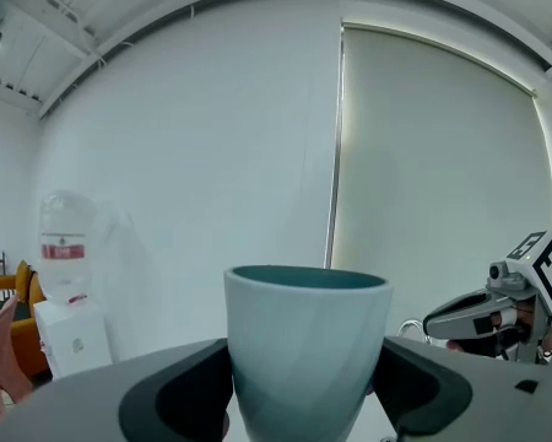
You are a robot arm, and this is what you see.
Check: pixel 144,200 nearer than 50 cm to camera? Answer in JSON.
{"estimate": false}
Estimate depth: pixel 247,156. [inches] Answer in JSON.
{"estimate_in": 25.9}
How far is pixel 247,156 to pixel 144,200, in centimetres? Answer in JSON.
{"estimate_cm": 50.7}
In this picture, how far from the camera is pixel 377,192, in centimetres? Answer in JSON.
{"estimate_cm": 67.5}
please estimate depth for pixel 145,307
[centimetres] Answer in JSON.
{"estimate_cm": 71.3}
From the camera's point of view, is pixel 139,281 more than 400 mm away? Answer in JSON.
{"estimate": true}
